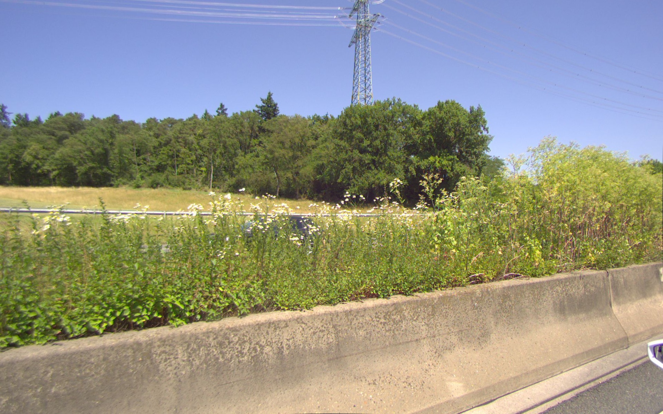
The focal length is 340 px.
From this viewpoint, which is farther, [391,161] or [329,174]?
[329,174]

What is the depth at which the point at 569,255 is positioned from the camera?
4559 mm

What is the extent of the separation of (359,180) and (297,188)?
26.2 metres

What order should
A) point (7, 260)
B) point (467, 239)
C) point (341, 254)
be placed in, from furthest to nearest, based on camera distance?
point (467, 239) → point (341, 254) → point (7, 260)

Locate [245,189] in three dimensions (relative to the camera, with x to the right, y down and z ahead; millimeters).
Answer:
(-19617, -4182, 75543)

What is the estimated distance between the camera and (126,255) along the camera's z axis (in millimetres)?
2851

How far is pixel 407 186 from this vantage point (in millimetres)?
69246

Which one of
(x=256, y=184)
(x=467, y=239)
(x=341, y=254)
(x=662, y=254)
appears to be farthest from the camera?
(x=256, y=184)

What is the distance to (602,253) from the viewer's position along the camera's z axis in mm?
4440

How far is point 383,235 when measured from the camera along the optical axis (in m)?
3.69

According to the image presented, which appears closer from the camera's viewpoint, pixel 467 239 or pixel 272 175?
pixel 467 239

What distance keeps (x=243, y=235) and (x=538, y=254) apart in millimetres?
3187

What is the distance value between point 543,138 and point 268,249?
4.31 meters

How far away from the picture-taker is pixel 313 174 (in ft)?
235

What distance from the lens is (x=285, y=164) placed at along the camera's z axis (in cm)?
6570

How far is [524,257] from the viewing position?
3.89 m

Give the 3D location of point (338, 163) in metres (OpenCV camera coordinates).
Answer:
(0.80, -7.70, 58.70)

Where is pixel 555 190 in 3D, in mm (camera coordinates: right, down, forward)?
(2751, -224, 4218)

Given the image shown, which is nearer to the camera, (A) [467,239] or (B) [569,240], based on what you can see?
(A) [467,239]

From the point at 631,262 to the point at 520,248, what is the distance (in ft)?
6.76

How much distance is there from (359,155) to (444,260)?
50355mm

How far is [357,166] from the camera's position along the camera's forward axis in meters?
53.7

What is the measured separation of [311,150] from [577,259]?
77.7 m
